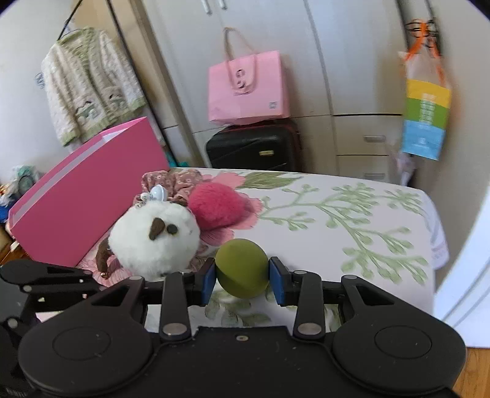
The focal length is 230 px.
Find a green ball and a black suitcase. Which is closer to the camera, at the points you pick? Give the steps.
Green ball: pixel (242, 264), depth ≈ 13.1 cm
Black suitcase: pixel (269, 144), depth ≈ 77.2 cm
Depths: 13.1 < 77.2
Answer: green ball
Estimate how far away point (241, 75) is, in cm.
75.0
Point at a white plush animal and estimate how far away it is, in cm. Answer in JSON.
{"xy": [153, 241], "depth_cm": 16.7}
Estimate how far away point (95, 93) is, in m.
0.895
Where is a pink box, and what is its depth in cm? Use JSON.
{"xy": [62, 216], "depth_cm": 23.8}
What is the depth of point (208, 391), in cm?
3.6
